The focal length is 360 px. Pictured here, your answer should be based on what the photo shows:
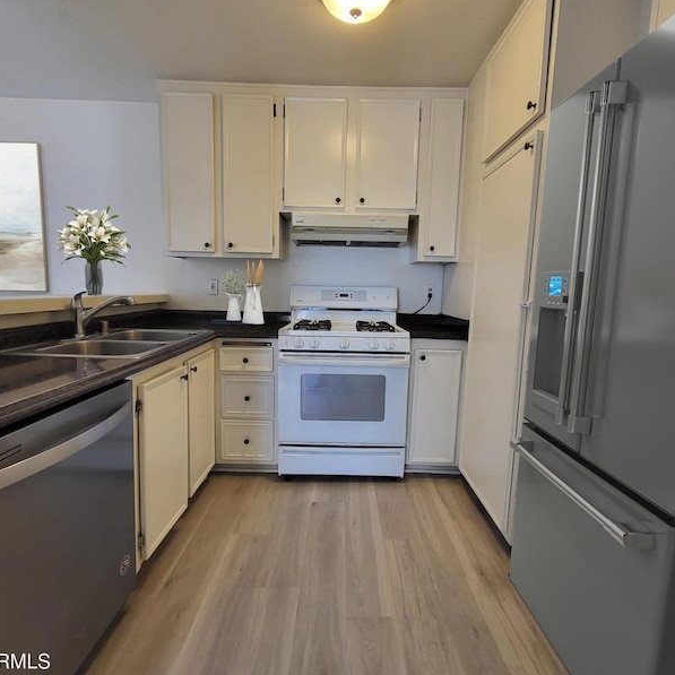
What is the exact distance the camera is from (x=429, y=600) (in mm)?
1389

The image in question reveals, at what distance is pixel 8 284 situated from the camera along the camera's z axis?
8.64 feet

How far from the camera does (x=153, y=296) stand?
2539 mm

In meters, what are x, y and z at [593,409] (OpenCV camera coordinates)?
(0.67, 0.19, 0.93)

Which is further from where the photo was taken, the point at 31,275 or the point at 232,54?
the point at 31,275

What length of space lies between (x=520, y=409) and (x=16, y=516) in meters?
1.63

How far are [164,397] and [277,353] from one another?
791mm

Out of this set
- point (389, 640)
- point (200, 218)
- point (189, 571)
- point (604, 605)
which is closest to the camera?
point (604, 605)

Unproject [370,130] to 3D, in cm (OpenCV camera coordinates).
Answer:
(21, -134, 229)

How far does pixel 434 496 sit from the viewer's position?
2.09m

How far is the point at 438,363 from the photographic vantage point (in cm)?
220

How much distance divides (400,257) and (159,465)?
2.05m

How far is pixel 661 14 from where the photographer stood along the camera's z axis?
1228mm

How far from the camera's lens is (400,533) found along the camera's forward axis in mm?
1770

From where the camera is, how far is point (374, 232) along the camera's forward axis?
237cm

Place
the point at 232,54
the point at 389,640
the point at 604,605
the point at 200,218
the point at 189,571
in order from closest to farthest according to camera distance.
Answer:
the point at 604,605 → the point at 389,640 → the point at 189,571 → the point at 232,54 → the point at 200,218

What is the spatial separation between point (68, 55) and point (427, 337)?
264 centimetres

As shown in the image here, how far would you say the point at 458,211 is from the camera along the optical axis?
7.67ft

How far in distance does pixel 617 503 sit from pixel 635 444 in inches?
6.1

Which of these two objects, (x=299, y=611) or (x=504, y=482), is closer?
(x=299, y=611)

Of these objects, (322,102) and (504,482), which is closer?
(504,482)

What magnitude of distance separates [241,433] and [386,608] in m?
1.26

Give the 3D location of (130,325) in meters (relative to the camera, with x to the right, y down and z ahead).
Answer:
(-1.31, -0.08, 2.28)
